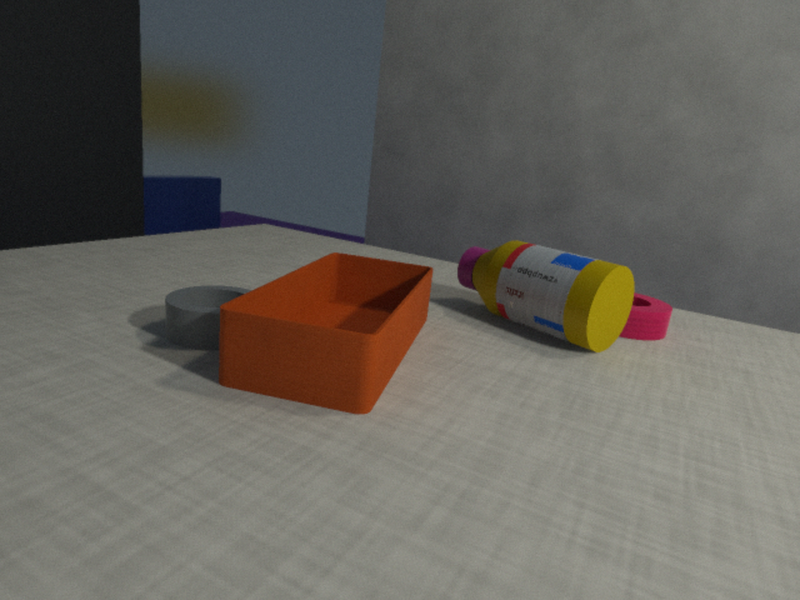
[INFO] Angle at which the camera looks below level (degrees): 16°
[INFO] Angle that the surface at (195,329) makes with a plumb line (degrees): 0°
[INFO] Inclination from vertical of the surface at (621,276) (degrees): 0°
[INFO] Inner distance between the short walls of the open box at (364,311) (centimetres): 13.7cm
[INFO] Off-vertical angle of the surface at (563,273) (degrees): 43°
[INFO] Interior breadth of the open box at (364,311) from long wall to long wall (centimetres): 6.3cm
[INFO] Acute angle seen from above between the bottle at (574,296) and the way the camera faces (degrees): 43°
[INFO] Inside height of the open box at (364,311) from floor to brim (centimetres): 3.2cm
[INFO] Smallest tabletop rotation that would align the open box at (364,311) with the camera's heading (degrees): 11°
